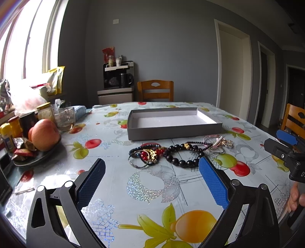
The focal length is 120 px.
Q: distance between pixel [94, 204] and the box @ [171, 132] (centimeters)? 25.4 centimeters
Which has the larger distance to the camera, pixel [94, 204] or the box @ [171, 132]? The box @ [171, 132]
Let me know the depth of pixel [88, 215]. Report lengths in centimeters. 11.3 centimeters
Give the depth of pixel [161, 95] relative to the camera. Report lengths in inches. 53.3 inches
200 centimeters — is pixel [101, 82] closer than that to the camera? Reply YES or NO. YES
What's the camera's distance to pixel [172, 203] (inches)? 5.7 inches
